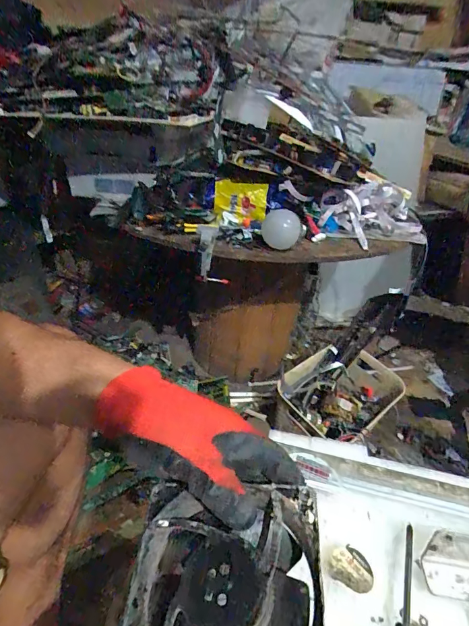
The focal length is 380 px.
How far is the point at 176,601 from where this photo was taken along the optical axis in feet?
0.747

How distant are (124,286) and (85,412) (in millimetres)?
908

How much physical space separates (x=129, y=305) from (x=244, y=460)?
37.61 inches

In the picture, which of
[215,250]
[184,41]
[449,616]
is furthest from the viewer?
[184,41]

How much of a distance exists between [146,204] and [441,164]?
1755 millimetres

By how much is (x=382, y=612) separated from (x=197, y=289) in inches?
28.03

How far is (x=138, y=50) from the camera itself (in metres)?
0.666

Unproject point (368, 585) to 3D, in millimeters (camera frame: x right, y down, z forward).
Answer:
(131, 267, 370)

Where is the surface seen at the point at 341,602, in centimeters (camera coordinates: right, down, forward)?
(10.0, 27.1, 35.3)

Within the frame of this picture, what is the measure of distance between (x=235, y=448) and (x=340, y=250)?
468 mm

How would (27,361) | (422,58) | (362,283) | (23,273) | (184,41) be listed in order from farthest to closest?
1. (422,58)
2. (362,283)
3. (23,273)
4. (184,41)
5. (27,361)

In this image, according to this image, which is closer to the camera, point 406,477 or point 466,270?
point 406,477

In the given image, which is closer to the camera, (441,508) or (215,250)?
(441,508)

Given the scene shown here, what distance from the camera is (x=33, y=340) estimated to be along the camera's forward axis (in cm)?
31.5

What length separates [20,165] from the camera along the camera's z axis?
0.908 metres

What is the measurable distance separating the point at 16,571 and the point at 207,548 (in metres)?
0.308

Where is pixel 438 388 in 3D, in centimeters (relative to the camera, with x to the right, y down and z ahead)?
(61.4, 22.8, 113.5)

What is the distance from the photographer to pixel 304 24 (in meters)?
0.707

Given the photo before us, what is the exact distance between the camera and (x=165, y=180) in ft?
2.317

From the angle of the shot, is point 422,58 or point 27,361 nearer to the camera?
point 27,361

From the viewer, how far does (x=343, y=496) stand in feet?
1.480

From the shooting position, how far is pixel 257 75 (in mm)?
693

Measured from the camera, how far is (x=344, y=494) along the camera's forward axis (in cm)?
45.2
